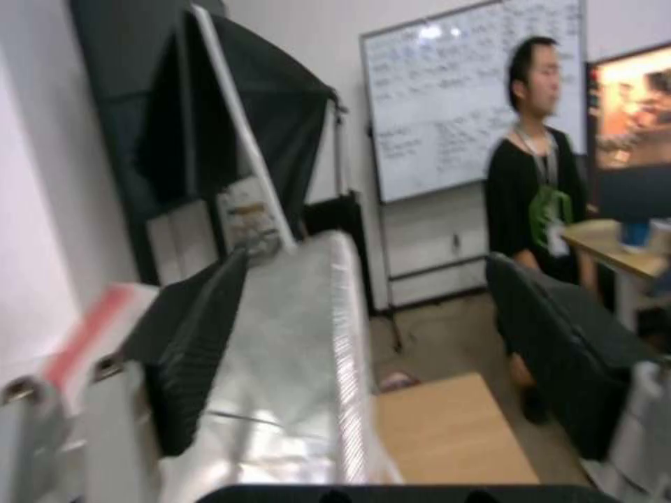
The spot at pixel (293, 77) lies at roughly 1.227 m from the camera.
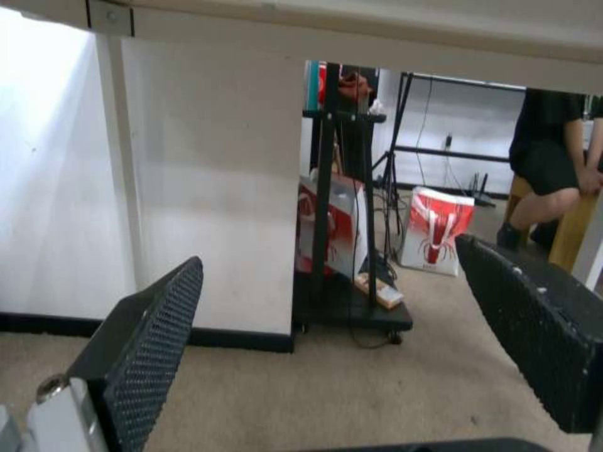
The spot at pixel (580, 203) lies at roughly 1.648 m from the camera.
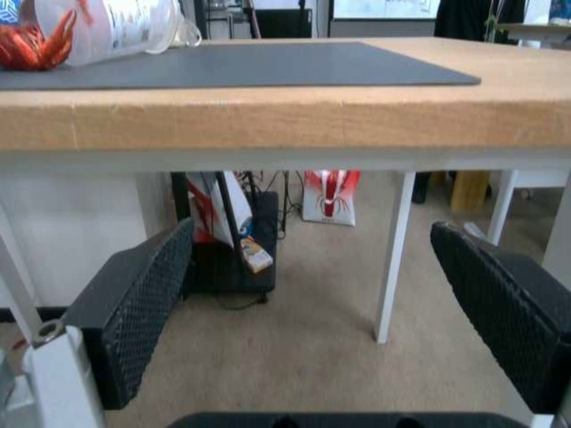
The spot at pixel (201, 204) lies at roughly 1.134 m from the camera.
